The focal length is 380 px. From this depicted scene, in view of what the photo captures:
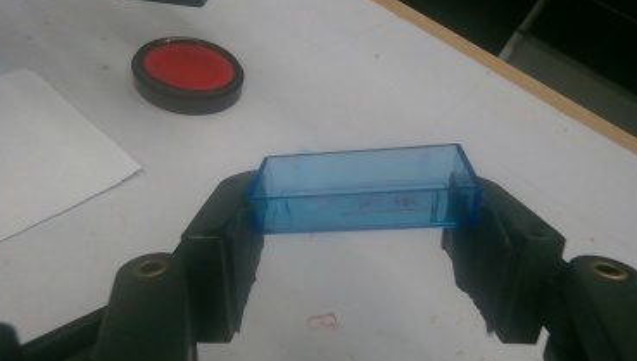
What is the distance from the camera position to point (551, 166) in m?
0.30

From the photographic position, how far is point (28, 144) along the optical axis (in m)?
0.19

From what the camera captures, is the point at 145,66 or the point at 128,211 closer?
the point at 128,211

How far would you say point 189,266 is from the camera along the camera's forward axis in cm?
6.3

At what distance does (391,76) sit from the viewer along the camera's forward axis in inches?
12.93

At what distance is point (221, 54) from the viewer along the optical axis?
0.26 m

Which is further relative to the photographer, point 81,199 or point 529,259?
point 81,199

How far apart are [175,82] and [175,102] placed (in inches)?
0.55

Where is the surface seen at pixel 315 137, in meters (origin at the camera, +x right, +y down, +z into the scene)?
(-0.002, -0.028, 0.248)

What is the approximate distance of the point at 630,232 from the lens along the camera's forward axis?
0.877ft

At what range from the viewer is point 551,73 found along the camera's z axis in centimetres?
141.9

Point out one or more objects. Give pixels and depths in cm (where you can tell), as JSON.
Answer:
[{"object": "clear blue stamp cover", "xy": [363, 189]}, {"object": "white paper sheet", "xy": [18, 147], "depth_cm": 18.5}]

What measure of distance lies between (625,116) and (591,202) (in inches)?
55.27

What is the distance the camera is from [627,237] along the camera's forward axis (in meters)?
0.26

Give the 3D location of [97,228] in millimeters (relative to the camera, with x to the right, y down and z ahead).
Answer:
(-98, 22, 167)

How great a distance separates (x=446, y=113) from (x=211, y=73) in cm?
18.9

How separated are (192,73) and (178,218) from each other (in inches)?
4.10

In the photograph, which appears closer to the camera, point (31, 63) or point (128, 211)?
point (128, 211)
